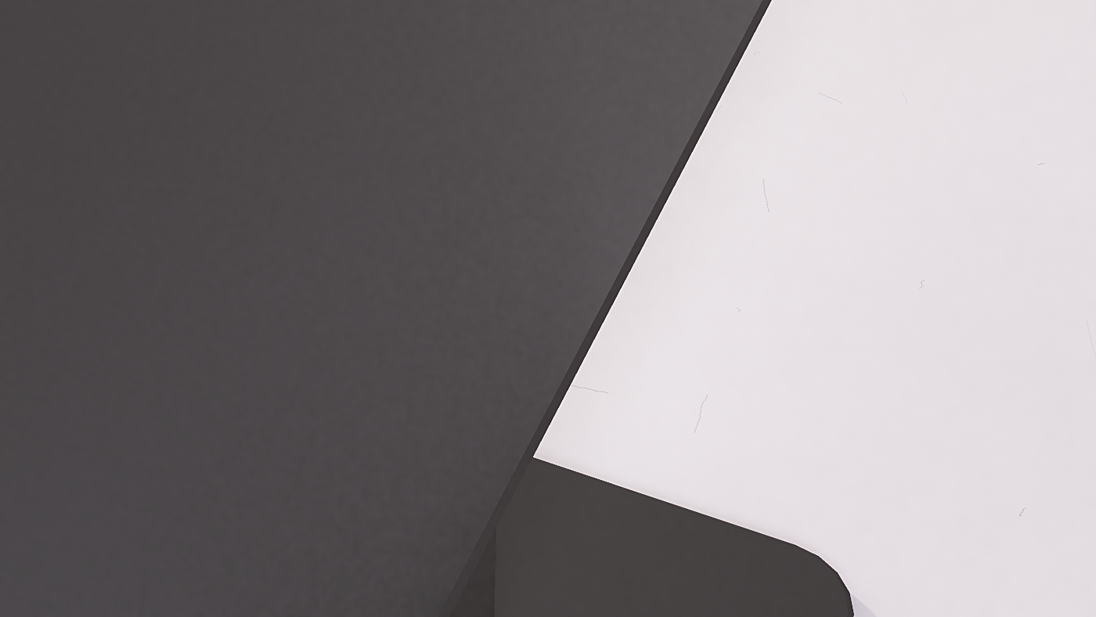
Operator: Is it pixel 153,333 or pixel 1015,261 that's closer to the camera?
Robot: Pixel 153,333.
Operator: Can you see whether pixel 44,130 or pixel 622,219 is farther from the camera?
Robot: Pixel 622,219.
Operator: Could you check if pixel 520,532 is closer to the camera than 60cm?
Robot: No.
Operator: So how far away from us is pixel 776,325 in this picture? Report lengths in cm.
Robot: Roughly 90.1cm.
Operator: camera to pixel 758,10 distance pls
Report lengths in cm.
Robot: Roughly 81.6cm.
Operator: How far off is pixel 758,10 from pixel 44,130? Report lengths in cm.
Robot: Roughly 47.2cm.
